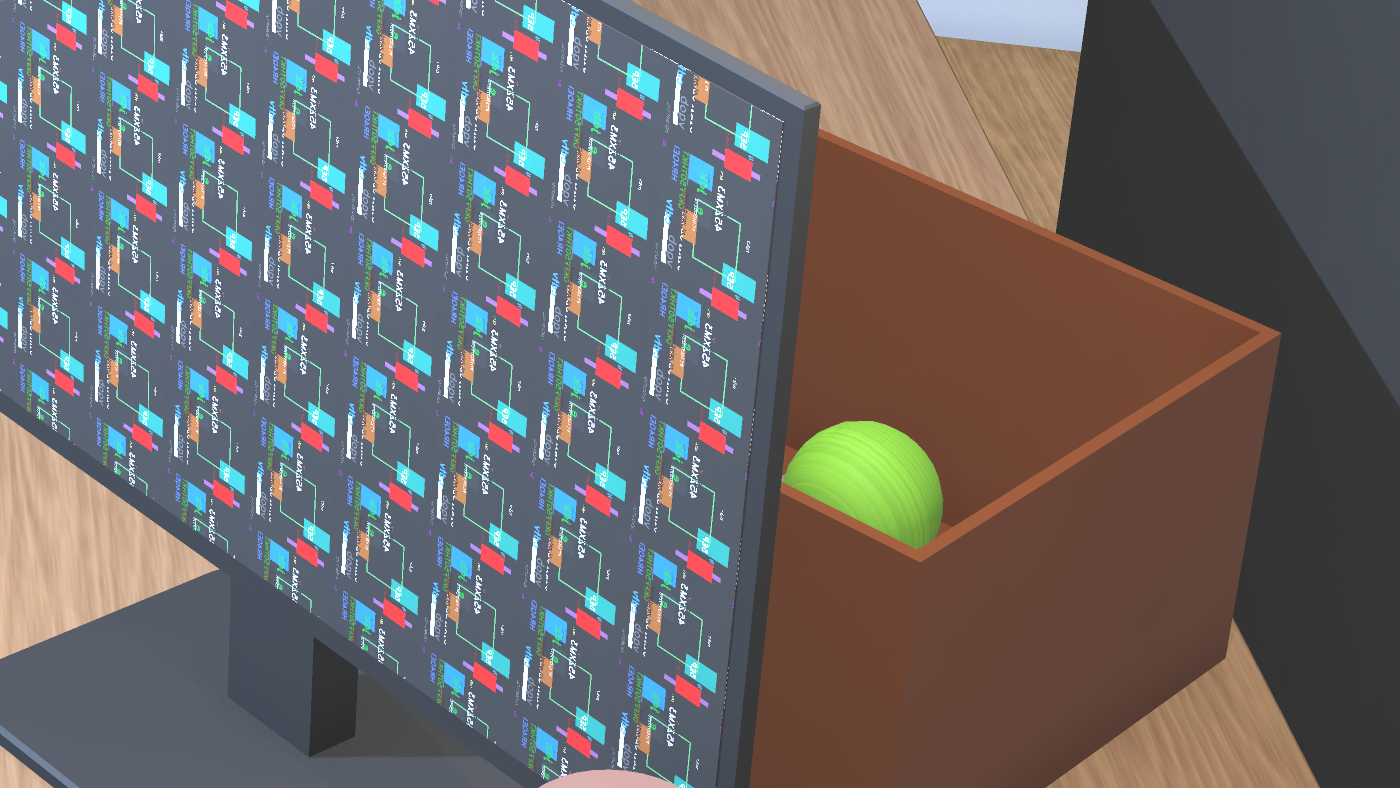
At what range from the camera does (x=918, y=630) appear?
67.15 inches

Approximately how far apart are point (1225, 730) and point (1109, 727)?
57 mm

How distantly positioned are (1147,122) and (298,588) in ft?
4.105

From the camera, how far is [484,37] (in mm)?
1559

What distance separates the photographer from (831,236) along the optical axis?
2005 mm

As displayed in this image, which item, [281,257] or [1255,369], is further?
[1255,369]

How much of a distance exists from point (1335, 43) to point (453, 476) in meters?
1.019

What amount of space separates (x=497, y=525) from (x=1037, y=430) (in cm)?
39.6

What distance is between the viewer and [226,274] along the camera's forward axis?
1.729 metres

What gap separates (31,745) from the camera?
5.922 feet

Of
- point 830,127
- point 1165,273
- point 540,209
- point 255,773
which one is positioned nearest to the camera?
point 540,209

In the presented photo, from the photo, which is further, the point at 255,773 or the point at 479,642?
the point at 255,773

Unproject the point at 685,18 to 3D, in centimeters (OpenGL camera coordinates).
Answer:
(-0.8, 21.4, -247.0)

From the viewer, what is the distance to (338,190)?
1655 millimetres

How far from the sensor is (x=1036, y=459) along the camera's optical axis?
6.471 ft

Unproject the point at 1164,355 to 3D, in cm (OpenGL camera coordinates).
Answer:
(20.4, 1.7, -190.2)

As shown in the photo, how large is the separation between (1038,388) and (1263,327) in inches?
5.10

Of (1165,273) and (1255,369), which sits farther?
(1165,273)

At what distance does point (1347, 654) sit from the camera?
8.335 feet

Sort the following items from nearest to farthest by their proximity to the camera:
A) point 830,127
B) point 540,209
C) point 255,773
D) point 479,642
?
point 540,209 < point 479,642 < point 255,773 < point 830,127

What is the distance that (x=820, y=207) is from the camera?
2.003 metres

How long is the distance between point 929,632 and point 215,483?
0.304m

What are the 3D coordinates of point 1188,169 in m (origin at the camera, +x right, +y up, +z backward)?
(0.317, 0.146, -2.810)
